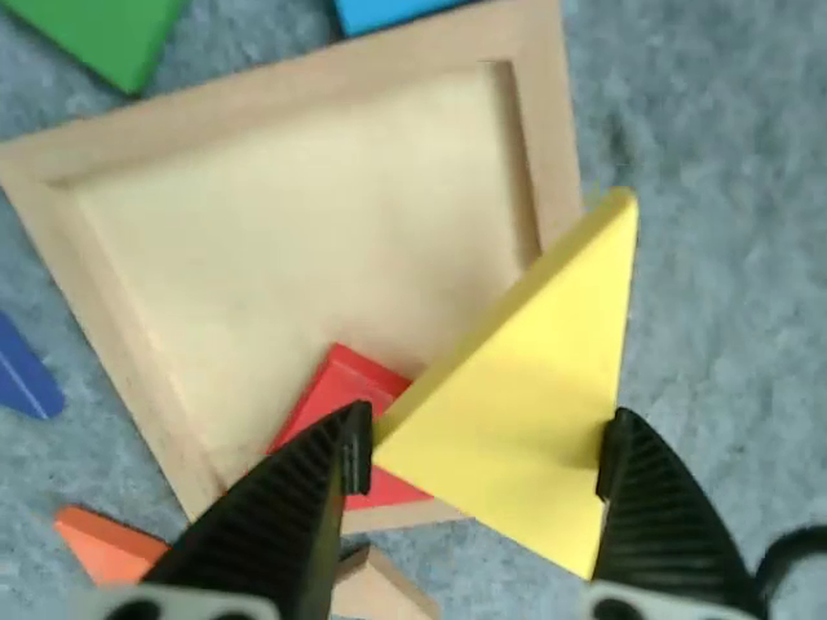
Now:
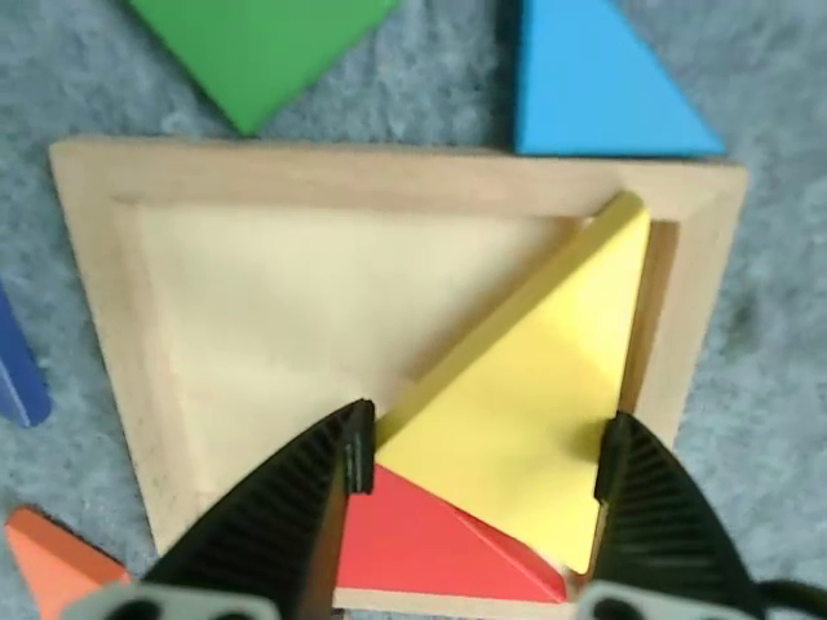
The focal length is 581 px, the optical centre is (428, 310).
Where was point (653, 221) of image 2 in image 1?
[496, 67]
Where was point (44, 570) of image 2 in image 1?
[97, 558]
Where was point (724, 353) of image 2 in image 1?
[616, 180]
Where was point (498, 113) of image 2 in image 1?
[331, 12]
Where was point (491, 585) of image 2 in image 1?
hidden
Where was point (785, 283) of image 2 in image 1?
[644, 93]
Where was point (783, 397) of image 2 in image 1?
[691, 208]
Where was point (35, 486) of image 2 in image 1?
[75, 483]
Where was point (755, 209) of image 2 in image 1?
[587, 30]
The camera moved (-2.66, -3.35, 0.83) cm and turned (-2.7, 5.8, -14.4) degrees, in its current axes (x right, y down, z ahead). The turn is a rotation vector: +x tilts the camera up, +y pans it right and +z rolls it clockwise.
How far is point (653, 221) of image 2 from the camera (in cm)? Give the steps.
Match in image 1: (496, 67)
Lens distortion: small
Corrected for the turn = (496, 67) rotated by (2.7, -5.8, 14.4) degrees = (500, 55)
Shift in y = 55 - 221 = -166 px
Pixels from centre = 55 - 310 = -255 px
Depth = (focal length * move down - pixels from centre * move ahead) / shift = (581 * (-3.35) - (-255) * 0.83) / (-166) = (-1946.35 - (-211.65)) / (-166) = -1734.7 / (-166) = 10.5 cm
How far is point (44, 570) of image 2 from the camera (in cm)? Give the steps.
Match in image 1: (97, 558)
Lens distortion: small
Corrected for the turn = (97, 558) rotated by (2.7, -5.8, 14.4) degrees = (-32, 441)
Shift in y = 441 - 570 = -129 px
Pixels from centre = 441 - 310 = 131 px
Depth = (focal length * move down - pixels from centre * move ahead) / shift = (581 * (-3.35) - 131 * 0.83) / (-129) = (-1946.35 - 108.73) / (-129) = -2055.08 / (-129) = 15.9 cm
